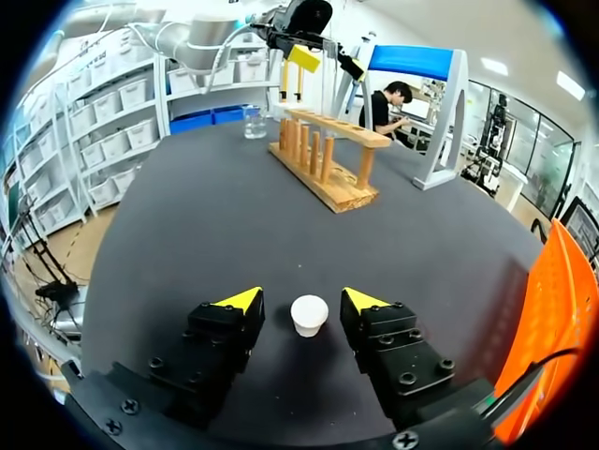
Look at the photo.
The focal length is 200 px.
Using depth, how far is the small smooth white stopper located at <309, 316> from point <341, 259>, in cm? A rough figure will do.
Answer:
8 centimeters.
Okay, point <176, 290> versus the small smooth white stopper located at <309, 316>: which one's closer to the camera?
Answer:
The small smooth white stopper located at <309, 316>.
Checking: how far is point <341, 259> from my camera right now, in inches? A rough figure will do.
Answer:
7 inches.
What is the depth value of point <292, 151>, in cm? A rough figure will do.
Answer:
31 centimeters.
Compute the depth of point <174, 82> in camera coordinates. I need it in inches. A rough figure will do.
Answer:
45 inches.
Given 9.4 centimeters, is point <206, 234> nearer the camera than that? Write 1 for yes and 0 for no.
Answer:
0
